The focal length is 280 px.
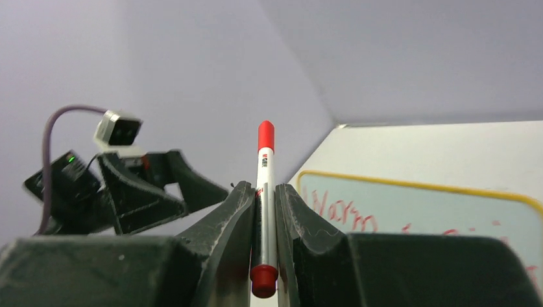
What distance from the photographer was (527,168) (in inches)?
20.14

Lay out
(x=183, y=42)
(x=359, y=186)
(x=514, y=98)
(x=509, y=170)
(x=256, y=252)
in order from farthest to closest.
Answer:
1. (x=183, y=42)
2. (x=514, y=98)
3. (x=509, y=170)
4. (x=359, y=186)
5. (x=256, y=252)

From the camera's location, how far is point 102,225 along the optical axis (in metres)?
0.345

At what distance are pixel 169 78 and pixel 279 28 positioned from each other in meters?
0.418

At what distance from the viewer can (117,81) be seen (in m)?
0.707

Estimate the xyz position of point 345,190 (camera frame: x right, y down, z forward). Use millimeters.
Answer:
(111, 56, 423)

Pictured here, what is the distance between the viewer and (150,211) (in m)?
0.310

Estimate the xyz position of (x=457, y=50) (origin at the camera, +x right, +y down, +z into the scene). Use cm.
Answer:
(41.0, -22.7, 61.6)

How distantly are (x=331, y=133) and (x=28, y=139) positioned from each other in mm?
896

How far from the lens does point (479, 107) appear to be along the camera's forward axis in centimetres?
66.7

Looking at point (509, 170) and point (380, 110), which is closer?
point (509, 170)

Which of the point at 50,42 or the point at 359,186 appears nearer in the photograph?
the point at 359,186

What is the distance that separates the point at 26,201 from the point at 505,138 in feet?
3.444

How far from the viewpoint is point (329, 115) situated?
3.587ft

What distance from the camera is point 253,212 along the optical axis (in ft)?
0.382

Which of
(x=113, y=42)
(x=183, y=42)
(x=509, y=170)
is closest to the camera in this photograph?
(x=509, y=170)

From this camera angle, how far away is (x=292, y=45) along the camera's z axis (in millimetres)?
968

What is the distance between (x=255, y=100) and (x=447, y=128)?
55.4 centimetres

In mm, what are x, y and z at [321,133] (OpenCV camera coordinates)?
(191, -78, 1077)

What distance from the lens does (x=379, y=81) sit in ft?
2.689

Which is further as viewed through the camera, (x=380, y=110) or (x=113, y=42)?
(x=380, y=110)

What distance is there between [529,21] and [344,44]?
408 mm

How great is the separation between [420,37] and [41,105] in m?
0.884
